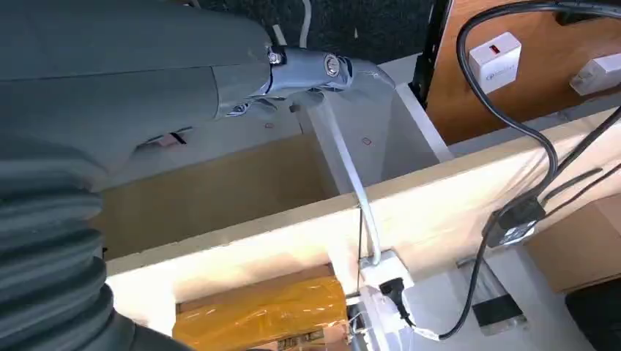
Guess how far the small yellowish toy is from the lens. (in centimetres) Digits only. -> not in frame
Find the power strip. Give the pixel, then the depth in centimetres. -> (376,273), 53.4 cm
